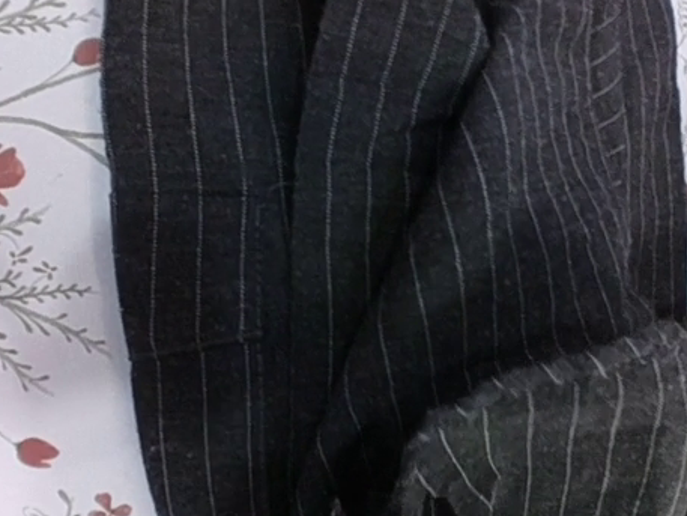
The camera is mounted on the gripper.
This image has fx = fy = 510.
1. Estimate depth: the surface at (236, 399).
4.9 inches
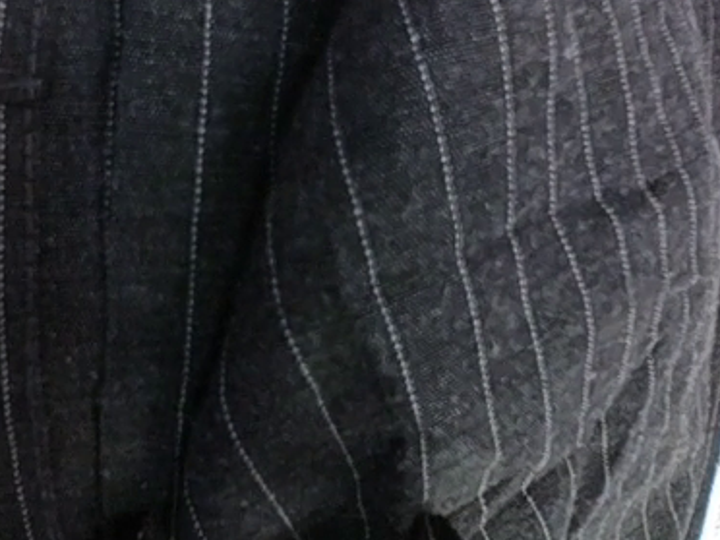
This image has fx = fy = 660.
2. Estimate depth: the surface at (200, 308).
3.2 inches
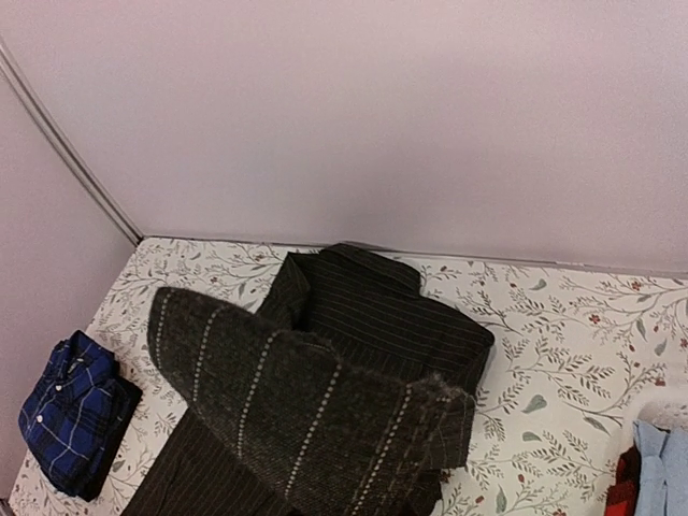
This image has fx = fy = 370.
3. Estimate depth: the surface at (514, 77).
12.1 inches
